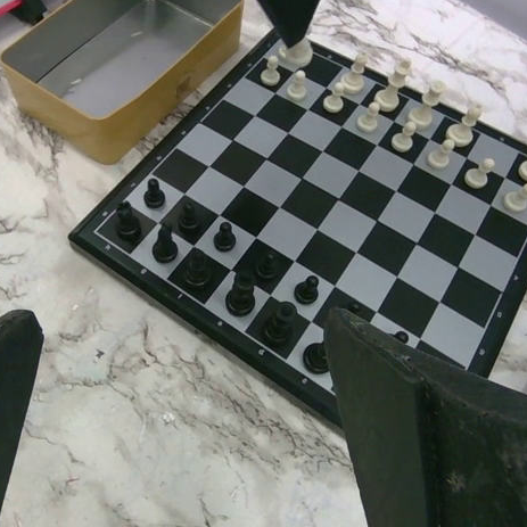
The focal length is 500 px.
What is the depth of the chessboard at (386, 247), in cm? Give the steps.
Actual size: about 28.2 cm
Edges: (187, 115), (509, 329)
Apparent size = sqrt((509 - 187)^2 + (329 - 115)^2) = 387 px
Distance = focal length * actual size / apparent size = 500 * 28.2 / 387 = 36.4 cm
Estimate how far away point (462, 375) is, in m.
0.09
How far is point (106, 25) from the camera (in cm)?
47.1
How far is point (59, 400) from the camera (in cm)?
31.5
